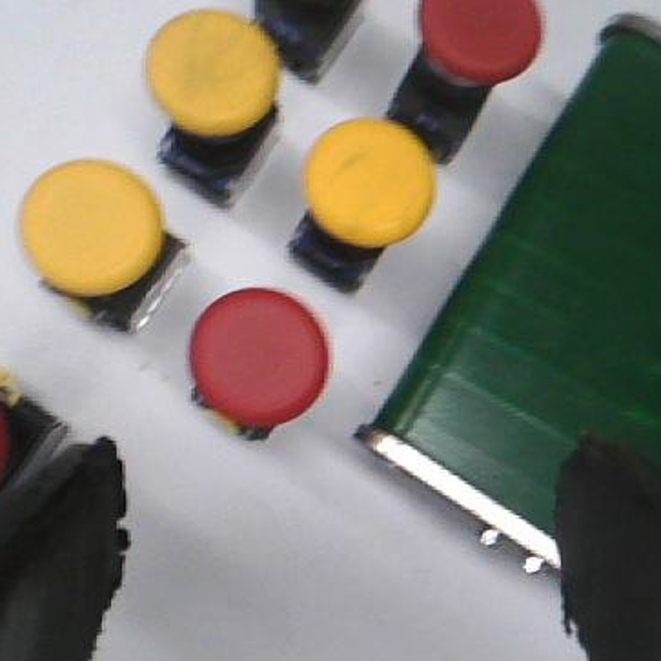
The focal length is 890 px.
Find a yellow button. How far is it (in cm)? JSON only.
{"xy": [370, 181], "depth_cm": 25.3}
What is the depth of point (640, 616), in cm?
9.9
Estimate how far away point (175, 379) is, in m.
0.311
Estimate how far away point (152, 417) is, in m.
0.308
